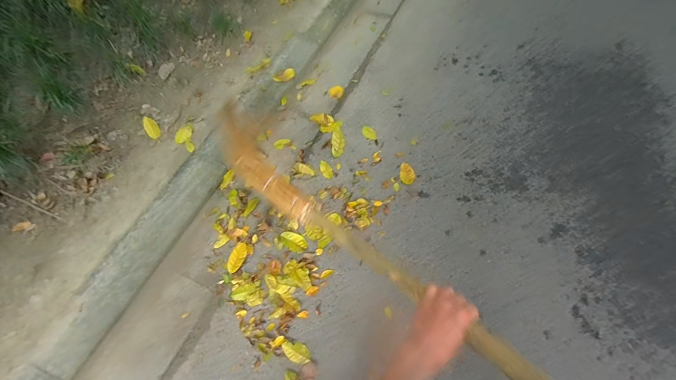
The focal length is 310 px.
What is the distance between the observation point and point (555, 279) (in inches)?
46.57

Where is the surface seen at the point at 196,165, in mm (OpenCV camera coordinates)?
(-671, -116, 1475)

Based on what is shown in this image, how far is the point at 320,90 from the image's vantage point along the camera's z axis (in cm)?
178.6

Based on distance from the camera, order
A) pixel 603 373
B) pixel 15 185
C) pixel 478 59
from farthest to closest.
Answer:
pixel 478 59 > pixel 15 185 > pixel 603 373

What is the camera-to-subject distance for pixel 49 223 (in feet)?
4.381

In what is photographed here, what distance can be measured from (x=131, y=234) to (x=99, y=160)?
17.50 inches

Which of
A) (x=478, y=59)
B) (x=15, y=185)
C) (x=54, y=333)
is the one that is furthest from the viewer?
(x=478, y=59)

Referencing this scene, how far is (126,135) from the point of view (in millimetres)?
1547

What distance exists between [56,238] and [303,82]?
4.501 ft

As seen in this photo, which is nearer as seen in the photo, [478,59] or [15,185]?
[15,185]

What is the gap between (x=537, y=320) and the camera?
1.128m

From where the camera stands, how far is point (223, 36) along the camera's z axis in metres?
1.828

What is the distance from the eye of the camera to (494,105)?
5.294 feet

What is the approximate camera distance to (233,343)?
44.77 inches

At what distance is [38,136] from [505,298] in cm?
210.4

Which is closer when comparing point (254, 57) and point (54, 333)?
point (54, 333)

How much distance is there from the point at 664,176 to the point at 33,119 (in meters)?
2.837

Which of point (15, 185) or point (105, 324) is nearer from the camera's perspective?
point (105, 324)

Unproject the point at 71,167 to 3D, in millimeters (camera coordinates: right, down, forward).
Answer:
(-1224, -103, 1425)

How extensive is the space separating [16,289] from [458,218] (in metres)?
1.812

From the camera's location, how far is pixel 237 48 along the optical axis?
183.6 centimetres

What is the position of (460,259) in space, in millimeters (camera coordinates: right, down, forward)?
(493, 281, 1250)

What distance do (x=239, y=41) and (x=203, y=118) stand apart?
568mm
